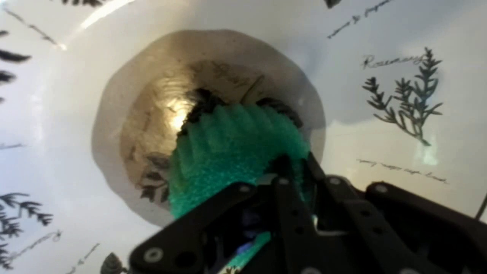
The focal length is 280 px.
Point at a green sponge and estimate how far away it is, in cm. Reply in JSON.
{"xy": [242, 135], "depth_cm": 14.3}
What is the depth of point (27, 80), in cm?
15.1
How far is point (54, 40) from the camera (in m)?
0.145
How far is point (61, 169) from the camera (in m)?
0.178
